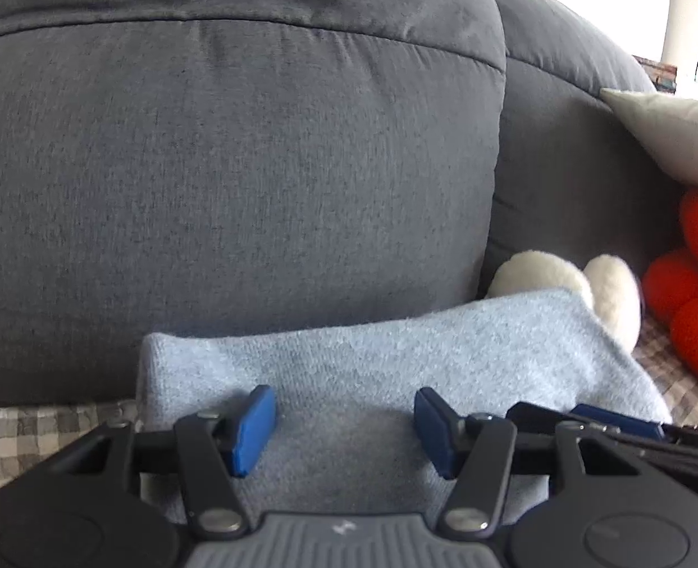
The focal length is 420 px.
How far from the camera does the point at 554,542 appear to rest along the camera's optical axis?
50 mm

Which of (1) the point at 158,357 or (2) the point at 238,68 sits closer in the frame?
(1) the point at 158,357

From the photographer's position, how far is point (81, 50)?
0.713ft

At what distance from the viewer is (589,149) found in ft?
1.50

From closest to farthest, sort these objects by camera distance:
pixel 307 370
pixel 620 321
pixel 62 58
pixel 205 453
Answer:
pixel 205 453, pixel 307 370, pixel 62 58, pixel 620 321

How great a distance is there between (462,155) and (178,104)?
225 millimetres

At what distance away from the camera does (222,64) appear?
0.821 ft

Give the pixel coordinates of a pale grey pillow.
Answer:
(697, 150)

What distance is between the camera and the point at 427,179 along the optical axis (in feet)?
1.02

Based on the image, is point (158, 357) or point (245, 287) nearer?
point (158, 357)

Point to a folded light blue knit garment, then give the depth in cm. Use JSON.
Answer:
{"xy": [377, 354], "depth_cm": 17.4}

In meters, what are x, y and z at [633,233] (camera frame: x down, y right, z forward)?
(-0.076, 0.411, 0.502)

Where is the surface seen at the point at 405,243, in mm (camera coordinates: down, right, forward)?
(-30, 42, 307)

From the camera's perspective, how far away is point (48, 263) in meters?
0.21

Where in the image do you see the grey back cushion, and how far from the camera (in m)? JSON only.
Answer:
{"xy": [203, 156], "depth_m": 0.240}

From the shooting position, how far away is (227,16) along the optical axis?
0.26 meters

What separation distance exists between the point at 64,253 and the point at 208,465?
0.675 ft

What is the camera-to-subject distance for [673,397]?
315 mm

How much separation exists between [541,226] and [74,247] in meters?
0.45

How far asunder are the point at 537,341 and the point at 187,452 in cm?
18.8
